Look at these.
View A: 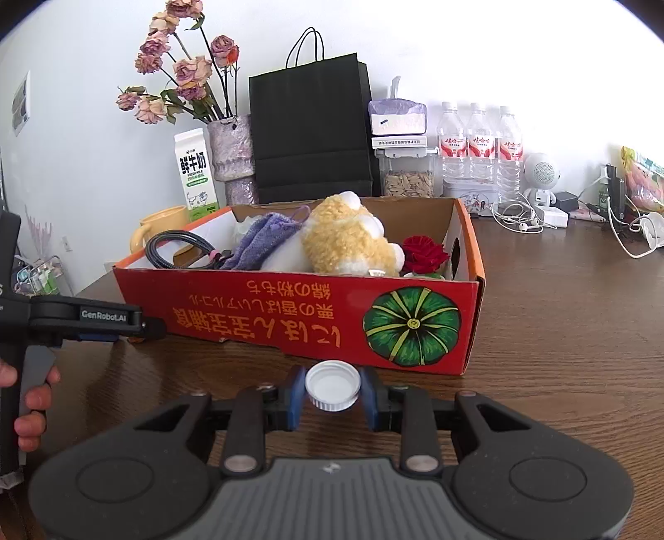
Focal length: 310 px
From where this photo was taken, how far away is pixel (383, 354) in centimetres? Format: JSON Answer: {"estimate_cm": 19.8}
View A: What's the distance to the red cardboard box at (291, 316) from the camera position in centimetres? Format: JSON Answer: {"estimate_cm": 20.5}
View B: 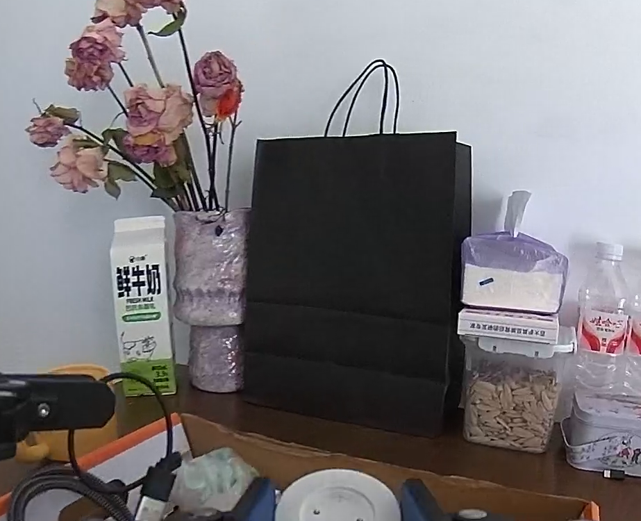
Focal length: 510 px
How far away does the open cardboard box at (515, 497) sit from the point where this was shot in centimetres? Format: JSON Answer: {"estimate_cm": 28.4}
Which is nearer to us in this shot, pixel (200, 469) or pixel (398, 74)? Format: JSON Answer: {"estimate": "pixel (200, 469)"}
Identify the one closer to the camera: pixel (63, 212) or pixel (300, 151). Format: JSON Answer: {"estimate": "pixel (300, 151)"}
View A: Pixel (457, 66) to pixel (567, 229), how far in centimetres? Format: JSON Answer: {"estimate_cm": 40.6}
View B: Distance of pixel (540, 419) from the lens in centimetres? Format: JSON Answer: {"estimate_cm": 47.8}
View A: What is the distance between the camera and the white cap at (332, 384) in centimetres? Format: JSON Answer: {"estimate_cm": 13.5}
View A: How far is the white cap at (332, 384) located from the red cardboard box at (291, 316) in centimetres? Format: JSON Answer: {"estimate_cm": 8.0}
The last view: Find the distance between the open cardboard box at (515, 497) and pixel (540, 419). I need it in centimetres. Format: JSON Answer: {"estimate_cm": 22.0}
